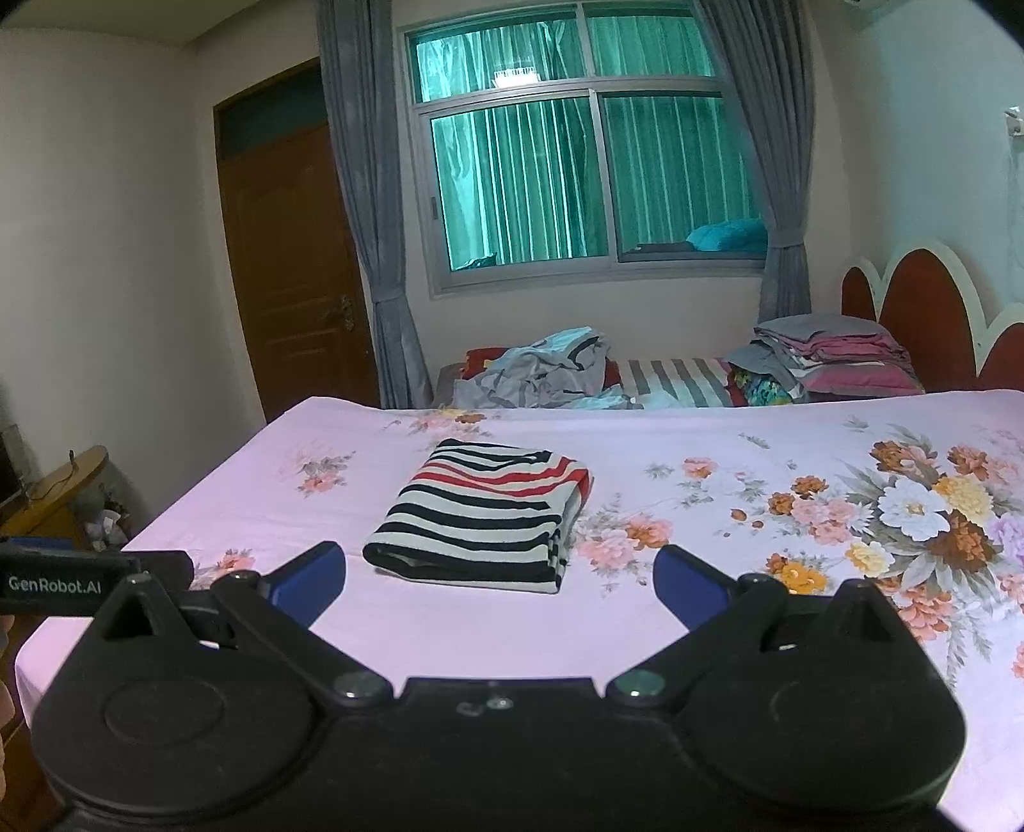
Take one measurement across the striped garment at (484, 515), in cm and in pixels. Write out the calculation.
True span: about 21.5 cm
Endpoints: (395, 505), (570, 526)
Span in pixels = sqrt((570 - 395)^2 + (526 - 505)^2) = 176 px
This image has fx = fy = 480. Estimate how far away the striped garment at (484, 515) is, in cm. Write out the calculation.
Depth = focal length * true span / span in pixels = 480 * 21.5 / 176 = 58.6 cm
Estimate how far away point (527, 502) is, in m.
0.585
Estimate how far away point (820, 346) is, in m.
1.182
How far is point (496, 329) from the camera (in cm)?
223.5
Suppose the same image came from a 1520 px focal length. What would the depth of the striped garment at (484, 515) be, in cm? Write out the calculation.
Depth = focal length * true span / span in pixels = 1520 * 21.5 / 176 = 185.7 cm
